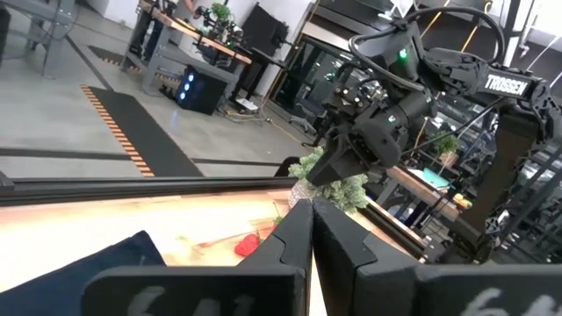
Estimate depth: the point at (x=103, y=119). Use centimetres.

212cm

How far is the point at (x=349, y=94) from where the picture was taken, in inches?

15in

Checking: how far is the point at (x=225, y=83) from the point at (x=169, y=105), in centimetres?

69cm

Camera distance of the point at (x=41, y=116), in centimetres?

179cm

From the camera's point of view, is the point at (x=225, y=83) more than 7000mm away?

no

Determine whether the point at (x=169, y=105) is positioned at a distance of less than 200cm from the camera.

no

